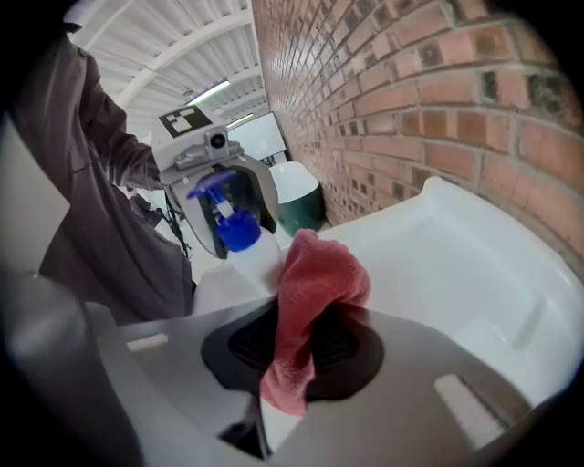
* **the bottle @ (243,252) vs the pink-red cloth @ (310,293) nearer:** The pink-red cloth.
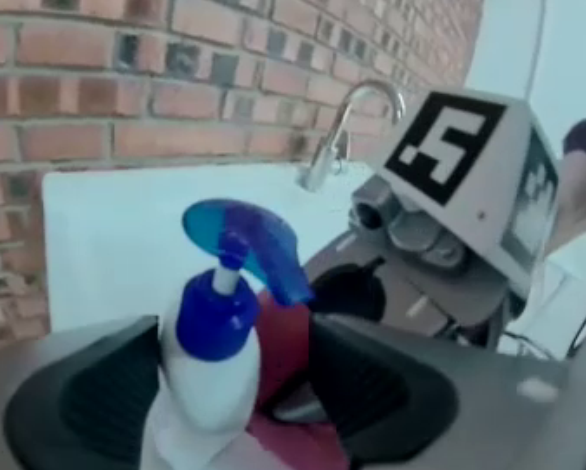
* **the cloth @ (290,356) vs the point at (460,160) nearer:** The point at (460,160).
